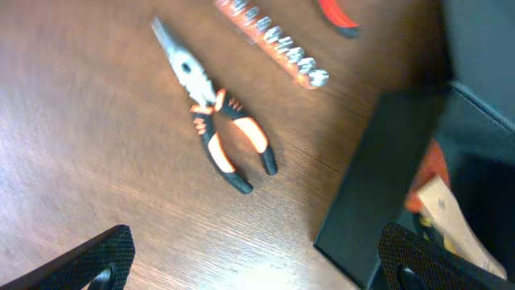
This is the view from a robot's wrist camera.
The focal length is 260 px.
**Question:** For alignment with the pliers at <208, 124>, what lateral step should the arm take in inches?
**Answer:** left: 1.7 inches

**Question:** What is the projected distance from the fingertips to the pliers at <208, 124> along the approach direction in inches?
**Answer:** about 5.3 inches

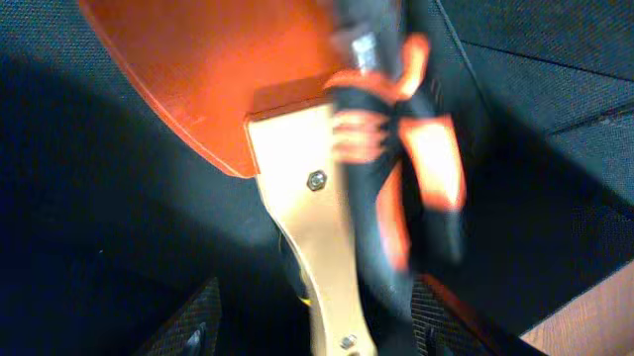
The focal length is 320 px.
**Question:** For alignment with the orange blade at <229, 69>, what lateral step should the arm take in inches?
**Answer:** left: 1.0 inches

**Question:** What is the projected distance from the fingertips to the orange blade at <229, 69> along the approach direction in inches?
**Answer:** about 1.1 inches

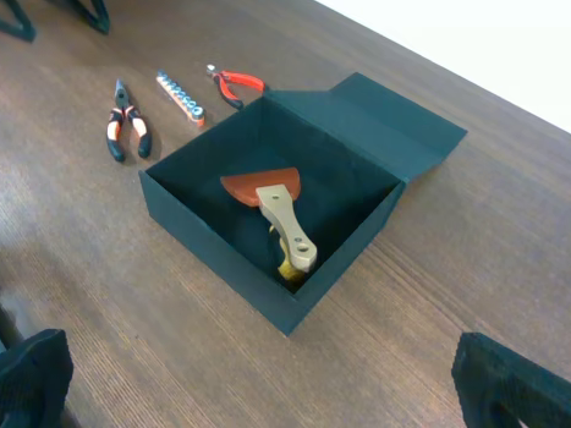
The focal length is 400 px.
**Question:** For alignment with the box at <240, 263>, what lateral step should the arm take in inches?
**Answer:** left: 0.8 inches

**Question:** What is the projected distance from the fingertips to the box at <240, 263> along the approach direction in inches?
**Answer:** about 8.7 inches

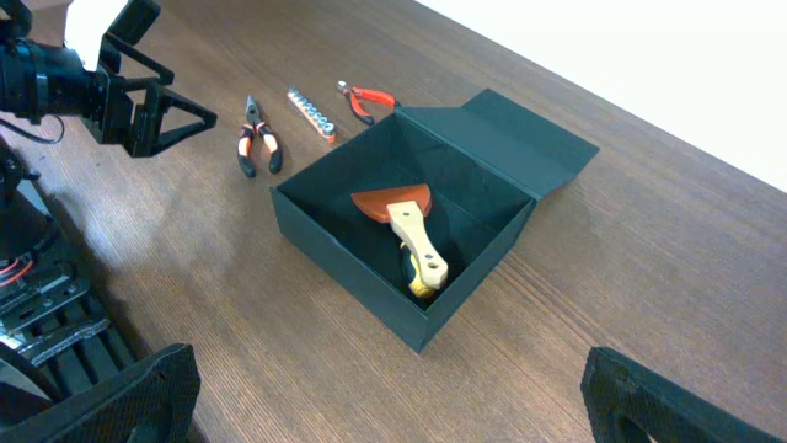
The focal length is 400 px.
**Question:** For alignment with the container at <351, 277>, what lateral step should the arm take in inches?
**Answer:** left: 1.5 inches

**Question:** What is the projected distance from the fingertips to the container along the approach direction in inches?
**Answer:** about 9.9 inches

